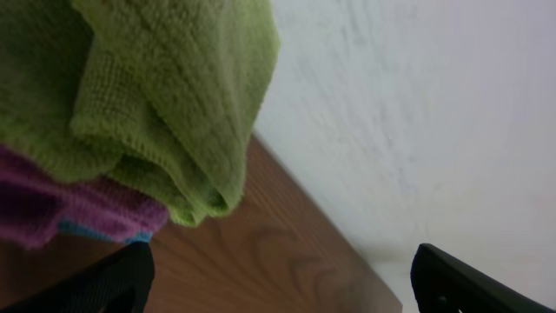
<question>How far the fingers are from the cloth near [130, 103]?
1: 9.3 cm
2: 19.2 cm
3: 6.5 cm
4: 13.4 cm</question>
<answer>3</answer>
